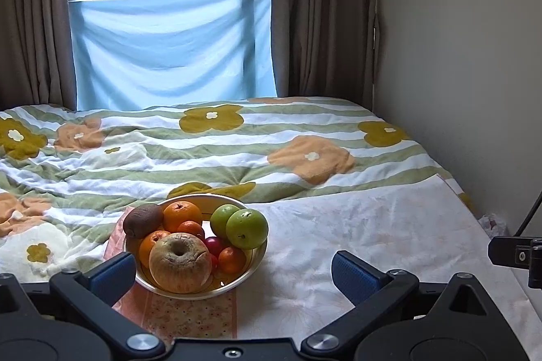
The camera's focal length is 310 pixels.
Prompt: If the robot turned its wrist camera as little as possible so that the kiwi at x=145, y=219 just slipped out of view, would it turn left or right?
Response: right

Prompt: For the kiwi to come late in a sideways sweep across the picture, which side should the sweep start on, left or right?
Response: right

